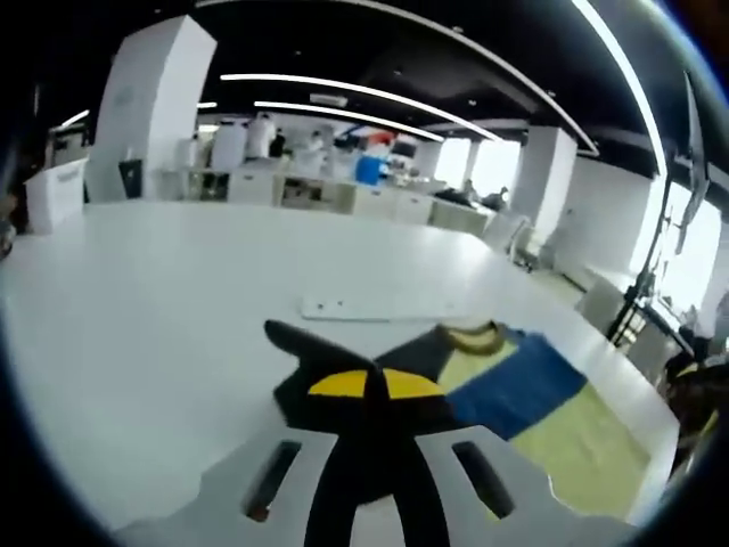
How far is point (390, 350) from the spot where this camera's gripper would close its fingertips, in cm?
17.6

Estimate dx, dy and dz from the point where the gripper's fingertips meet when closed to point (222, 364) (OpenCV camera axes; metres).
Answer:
(-0.157, 0.050, 0.081)

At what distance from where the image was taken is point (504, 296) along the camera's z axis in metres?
0.514

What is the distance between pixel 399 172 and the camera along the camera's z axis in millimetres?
5169

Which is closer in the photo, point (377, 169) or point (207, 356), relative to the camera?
point (207, 356)

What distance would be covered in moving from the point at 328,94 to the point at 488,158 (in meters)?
4.235

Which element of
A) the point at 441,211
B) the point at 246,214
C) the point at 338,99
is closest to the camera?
the point at 246,214

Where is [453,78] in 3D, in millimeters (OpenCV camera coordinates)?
(1304, -3098, 2858)

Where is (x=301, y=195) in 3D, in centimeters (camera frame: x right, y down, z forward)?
(-136.2, -138.4, 427.3)

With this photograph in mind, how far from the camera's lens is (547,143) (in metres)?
2.928

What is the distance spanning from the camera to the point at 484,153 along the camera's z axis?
509.8 cm

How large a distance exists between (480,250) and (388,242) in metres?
0.394

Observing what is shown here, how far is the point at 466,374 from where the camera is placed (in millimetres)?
268

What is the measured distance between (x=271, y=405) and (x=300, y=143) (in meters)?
6.303

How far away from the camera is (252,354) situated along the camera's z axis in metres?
0.231

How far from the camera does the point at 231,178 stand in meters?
1.697

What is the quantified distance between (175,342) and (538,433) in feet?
1.429

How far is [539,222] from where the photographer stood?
10.889ft

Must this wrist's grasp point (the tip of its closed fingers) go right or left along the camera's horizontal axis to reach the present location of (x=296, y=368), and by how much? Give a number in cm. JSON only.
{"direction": "left", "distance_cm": 8.0}

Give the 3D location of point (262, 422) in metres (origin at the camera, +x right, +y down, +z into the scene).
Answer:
(-0.098, 0.135, 0.165)

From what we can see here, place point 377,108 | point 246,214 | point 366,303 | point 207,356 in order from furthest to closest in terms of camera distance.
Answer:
point 377,108
point 246,214
point 366,303
point 207,356

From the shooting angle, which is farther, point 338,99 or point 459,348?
point 338,99

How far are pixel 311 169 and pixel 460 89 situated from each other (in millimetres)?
3375

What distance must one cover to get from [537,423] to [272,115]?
23.917 ft

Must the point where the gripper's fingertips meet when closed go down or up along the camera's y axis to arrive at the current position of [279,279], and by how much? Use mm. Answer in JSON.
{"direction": "up", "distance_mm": 32}

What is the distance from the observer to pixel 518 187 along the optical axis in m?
3.767

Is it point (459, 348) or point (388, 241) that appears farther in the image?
point (388, 241)
